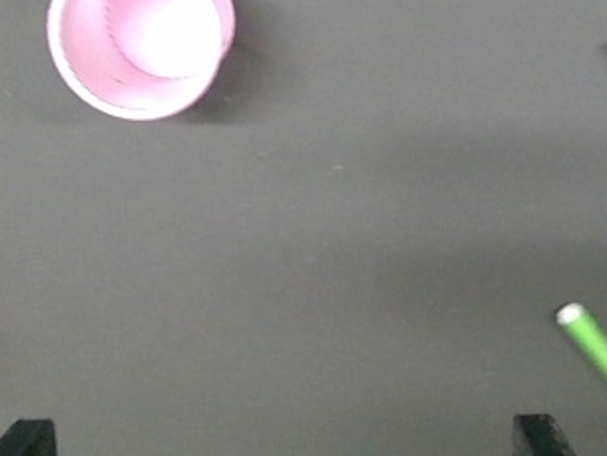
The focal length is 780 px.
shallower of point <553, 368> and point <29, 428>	Point <29, 428>
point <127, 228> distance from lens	55.4 cm
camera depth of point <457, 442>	60.8 cm
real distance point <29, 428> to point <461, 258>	43.7 cm
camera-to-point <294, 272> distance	56.2 cm
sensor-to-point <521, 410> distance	59.7 cm
